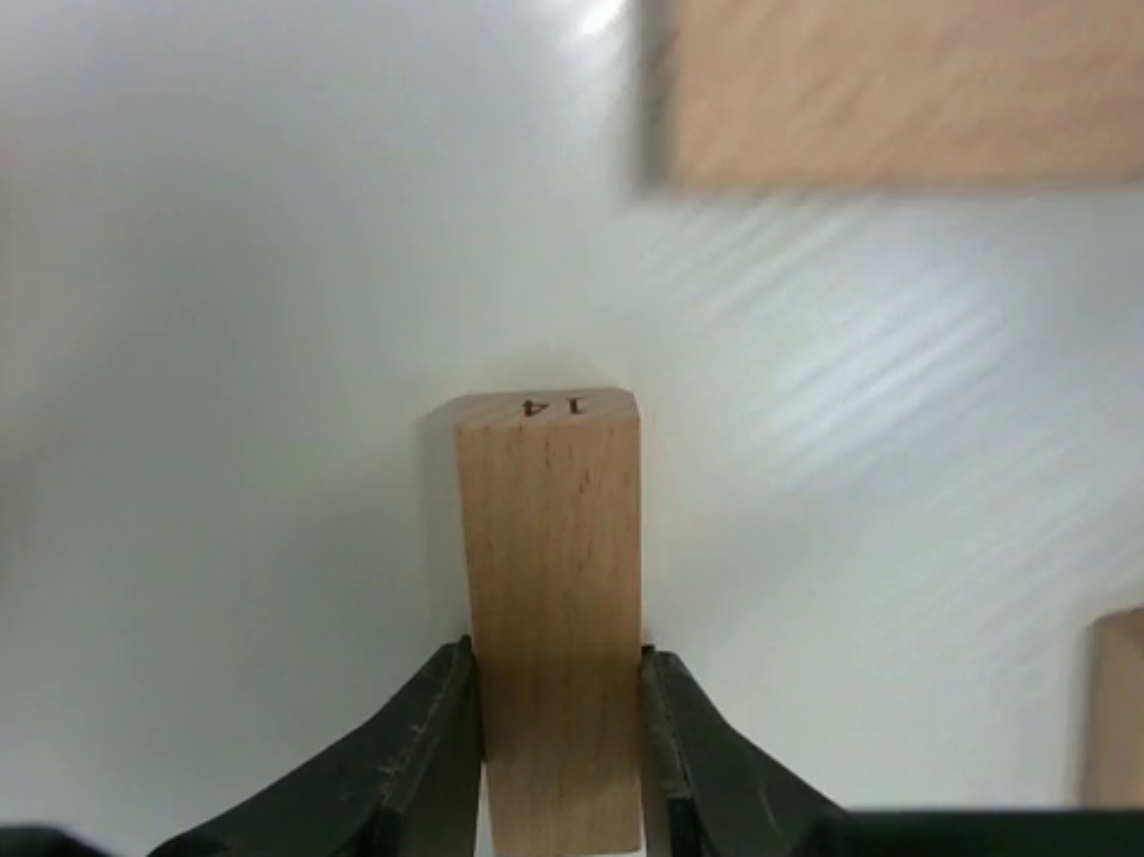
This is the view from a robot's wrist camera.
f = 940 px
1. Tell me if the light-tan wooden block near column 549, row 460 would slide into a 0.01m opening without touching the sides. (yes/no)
no
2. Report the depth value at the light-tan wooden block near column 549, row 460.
0.12m from the camera.
